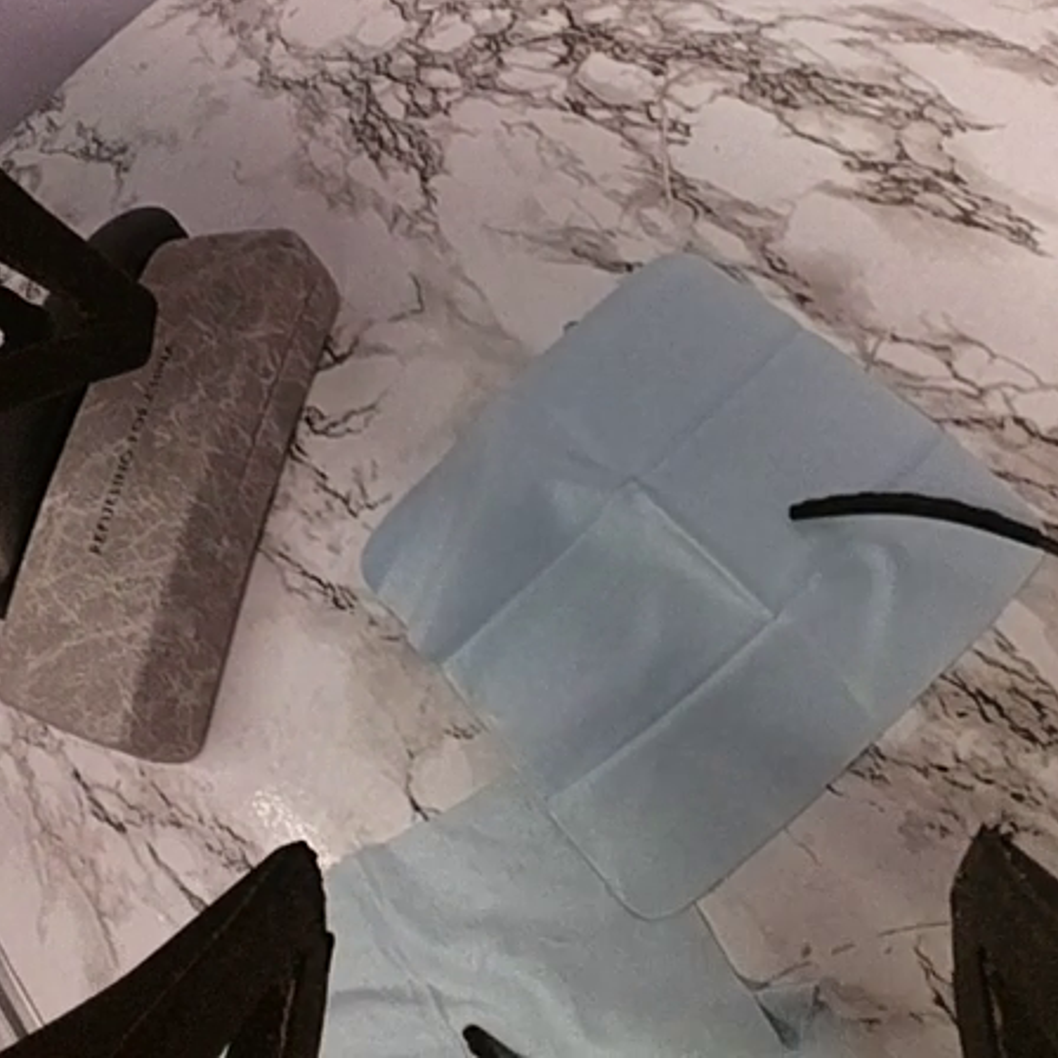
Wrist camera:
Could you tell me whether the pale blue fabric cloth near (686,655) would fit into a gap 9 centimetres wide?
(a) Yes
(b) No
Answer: (b) No
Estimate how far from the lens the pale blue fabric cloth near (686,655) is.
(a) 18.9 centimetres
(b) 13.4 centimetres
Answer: (a) 18.9 centimetres
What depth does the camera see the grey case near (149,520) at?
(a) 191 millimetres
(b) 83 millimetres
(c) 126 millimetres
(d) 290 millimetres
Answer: (a) 191 millimetres
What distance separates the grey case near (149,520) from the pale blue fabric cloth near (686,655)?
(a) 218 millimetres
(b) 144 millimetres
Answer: (b) 144 millimetres
